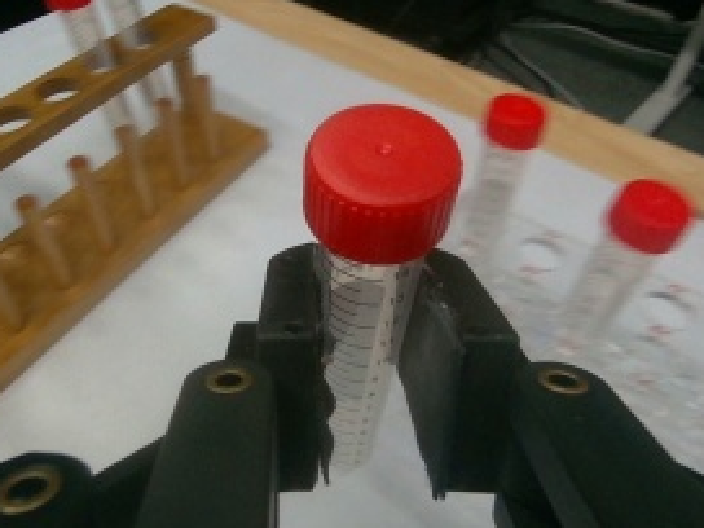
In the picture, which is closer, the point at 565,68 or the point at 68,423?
the point at 68,423

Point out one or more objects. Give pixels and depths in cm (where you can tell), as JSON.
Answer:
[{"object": "held tube", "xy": [368, 342]}, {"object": "rack", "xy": [3, 198]}, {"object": "smooth red plastic cap", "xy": [384, 182], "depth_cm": 5.8}]

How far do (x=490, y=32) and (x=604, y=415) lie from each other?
1.80 metres

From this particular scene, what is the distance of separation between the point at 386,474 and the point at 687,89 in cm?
173.2

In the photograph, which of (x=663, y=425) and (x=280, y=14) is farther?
(x=280, y=14)

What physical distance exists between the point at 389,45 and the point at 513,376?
0.50 metres

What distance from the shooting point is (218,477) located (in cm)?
5.4

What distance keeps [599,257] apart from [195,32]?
0.831ft

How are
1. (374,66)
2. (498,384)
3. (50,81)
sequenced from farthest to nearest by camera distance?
(374,66) > (50,81) > (498,384)

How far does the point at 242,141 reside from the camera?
0.36 m

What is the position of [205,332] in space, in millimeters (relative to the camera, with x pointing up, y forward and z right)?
(-35, 279, -74)

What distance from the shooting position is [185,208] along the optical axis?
0.32 metres

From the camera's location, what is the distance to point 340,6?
4.961 feet

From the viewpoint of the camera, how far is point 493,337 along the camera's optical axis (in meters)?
0.07

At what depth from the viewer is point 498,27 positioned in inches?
66.23

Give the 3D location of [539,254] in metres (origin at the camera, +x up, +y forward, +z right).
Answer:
(0.004, 0.230, 0.074)

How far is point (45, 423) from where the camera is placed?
0.24 m

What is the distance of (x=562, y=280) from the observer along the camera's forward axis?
22.2 cm
